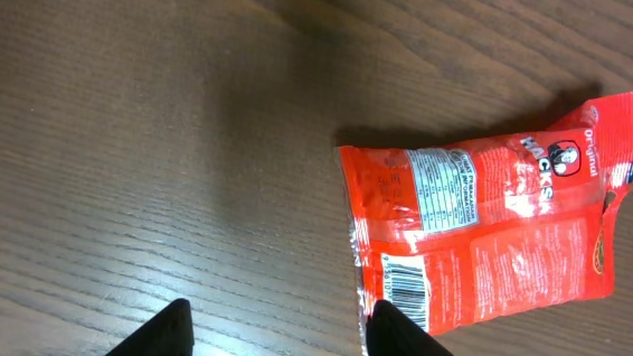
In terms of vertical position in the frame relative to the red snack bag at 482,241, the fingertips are further down.
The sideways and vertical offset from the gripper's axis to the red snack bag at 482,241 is 10.3 centimetres right and 3.0 centimetres down.
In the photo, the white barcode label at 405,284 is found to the right of the gripper.
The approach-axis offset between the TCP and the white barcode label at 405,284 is 7.2 centimetres.
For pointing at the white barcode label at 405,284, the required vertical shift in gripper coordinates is down.
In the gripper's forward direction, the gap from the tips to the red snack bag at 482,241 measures 8.1 centimetres.
